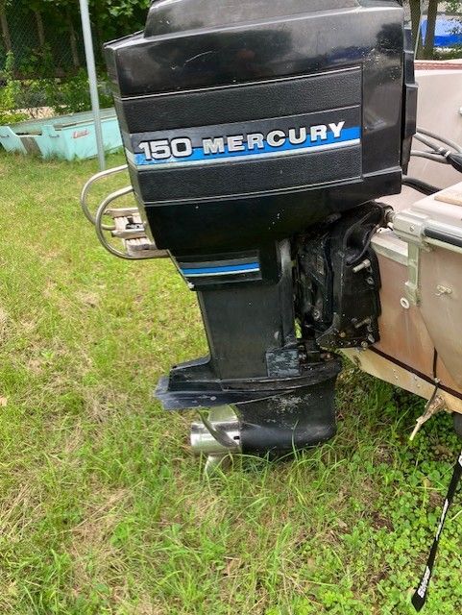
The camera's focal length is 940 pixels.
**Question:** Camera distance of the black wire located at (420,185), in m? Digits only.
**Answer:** 2.36

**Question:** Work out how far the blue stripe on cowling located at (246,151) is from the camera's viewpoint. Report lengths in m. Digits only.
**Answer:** 1.99

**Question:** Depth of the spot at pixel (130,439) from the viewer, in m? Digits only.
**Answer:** 2.63

